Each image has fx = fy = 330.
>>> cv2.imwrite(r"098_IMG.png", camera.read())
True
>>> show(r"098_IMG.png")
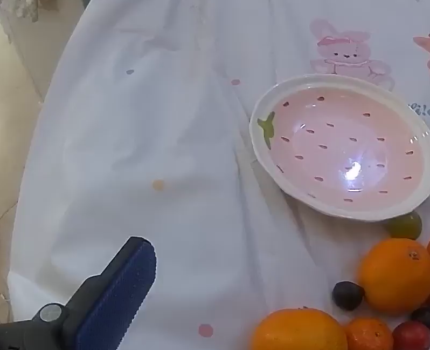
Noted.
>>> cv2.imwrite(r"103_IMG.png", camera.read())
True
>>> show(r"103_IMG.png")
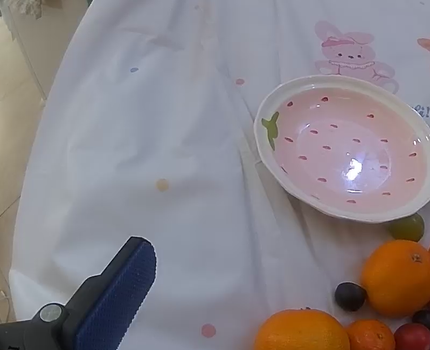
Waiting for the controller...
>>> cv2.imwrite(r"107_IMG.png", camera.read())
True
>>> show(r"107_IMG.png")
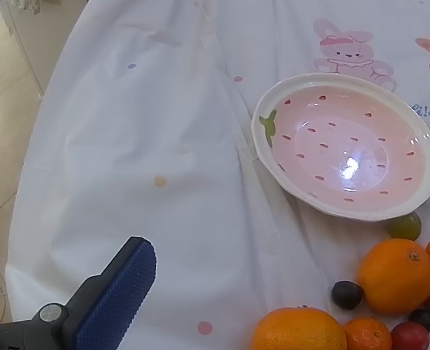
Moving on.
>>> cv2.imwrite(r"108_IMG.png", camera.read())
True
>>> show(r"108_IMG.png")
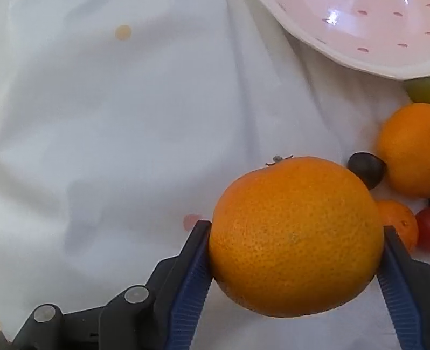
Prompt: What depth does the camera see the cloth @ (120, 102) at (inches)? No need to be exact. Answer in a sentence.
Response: The z-distance from the camera to the cloth @ (120, 102) is 8 inches.

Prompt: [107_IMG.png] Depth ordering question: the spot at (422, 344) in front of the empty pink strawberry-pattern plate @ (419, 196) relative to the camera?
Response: Yes

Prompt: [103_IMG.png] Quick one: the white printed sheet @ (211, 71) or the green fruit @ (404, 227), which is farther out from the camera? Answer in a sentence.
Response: Measured from the camera, the farther of the green fruit @ (404, 227) and the white printed sheet @ (211, 71) is the white printed sheet.

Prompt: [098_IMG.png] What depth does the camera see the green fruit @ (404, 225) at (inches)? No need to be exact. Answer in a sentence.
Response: The distance between the lens and the green fruit @ (404, 225) is 10 inches.

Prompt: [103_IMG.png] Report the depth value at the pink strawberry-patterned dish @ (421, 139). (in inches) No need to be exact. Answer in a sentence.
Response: The pink strawberry-patterned dish @ (421, 139) appears at a camera distance of 12 inches.

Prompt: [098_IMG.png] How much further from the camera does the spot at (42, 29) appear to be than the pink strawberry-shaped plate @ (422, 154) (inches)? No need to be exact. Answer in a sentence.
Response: The spot at (42, 29) sits deeper in the scene than the pink strawberry-shaped plate @ (422, 154), by 16 inches.

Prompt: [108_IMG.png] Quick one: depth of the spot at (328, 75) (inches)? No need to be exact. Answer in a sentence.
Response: From the look of it, the spot at (328, 75) is 8 inches from the camera.

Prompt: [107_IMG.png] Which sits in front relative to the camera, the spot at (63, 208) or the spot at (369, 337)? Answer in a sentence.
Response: Out of the spot at (63, 208) and the spot at (369, 337), closest to the camera is the spot at (369, 337).

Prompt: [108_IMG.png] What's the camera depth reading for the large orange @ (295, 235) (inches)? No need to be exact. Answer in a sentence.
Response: Relative to the camera, the large orange @ (295, 235) sits at a depth of 3 inches.

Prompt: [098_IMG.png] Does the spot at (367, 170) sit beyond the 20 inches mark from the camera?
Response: No

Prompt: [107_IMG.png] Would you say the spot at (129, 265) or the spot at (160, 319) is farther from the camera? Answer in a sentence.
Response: Of the spot at (129, 265) and the spot at (160, 319), the one farther from the camera is the spot at (160, 319).

